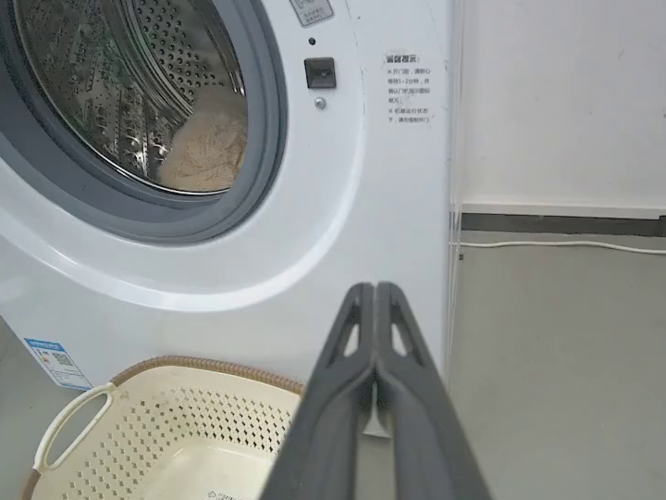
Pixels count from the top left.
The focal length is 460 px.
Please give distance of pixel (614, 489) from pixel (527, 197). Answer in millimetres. I'd say 557 millimetres.
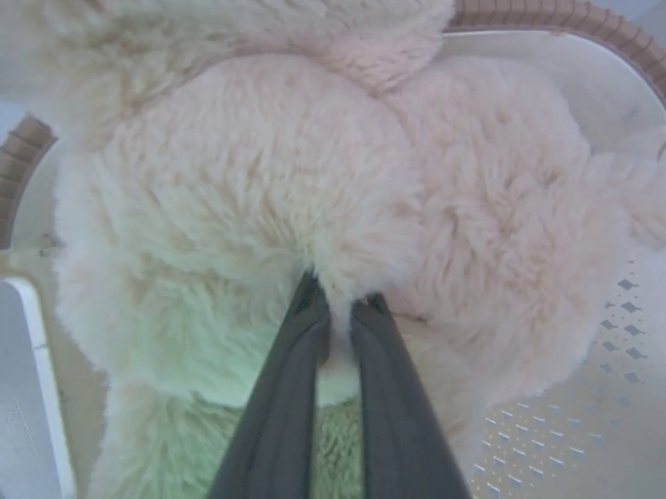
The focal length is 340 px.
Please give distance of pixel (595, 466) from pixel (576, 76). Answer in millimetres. I'd say 196 millimetres.
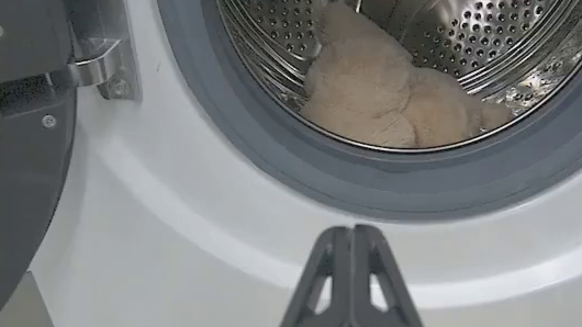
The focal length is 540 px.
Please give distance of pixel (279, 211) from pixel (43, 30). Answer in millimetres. I'd say 203 millimetres.
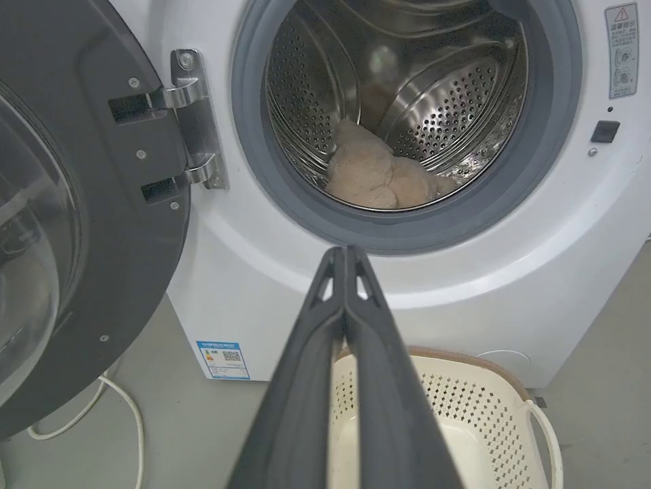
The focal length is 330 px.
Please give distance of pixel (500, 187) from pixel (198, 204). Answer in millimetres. I'd say 351 millimetres.
